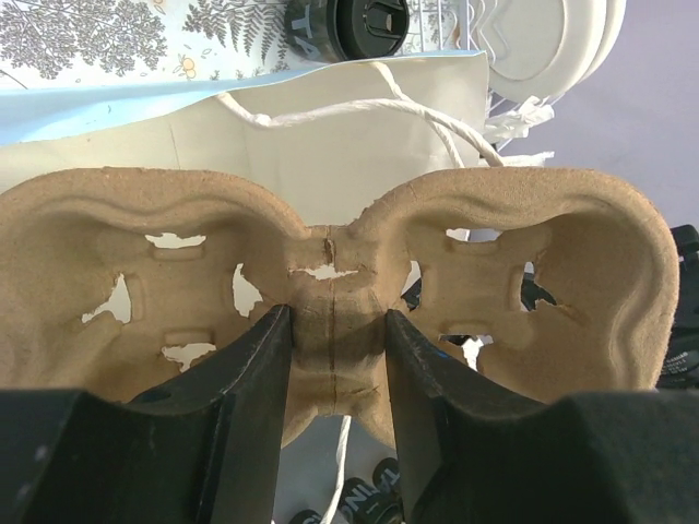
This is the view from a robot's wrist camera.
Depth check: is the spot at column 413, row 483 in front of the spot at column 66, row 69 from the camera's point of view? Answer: yes
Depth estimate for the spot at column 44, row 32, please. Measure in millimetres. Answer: 306
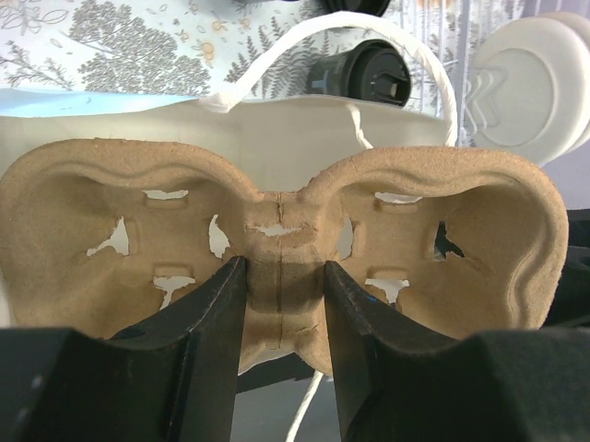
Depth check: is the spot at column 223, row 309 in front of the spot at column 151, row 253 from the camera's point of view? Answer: yes
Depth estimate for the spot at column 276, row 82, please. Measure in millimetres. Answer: 421
